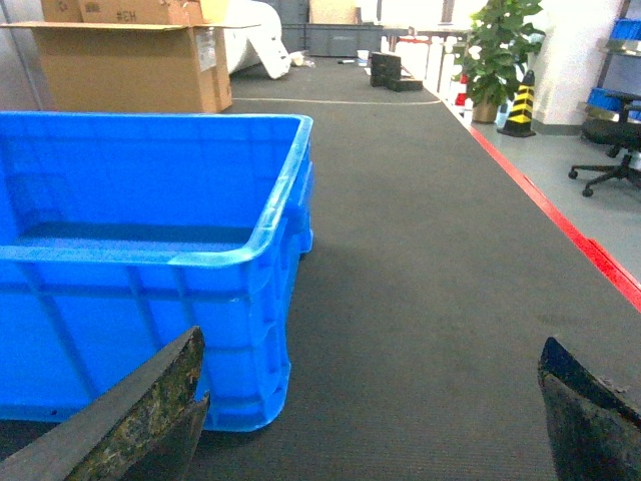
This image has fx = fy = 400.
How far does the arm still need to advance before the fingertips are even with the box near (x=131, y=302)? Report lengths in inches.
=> 4.7 in.
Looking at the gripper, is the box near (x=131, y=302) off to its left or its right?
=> Left.
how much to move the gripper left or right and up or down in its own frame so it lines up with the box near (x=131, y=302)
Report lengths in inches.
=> Left: 5.2 in; down: 3.2 in.
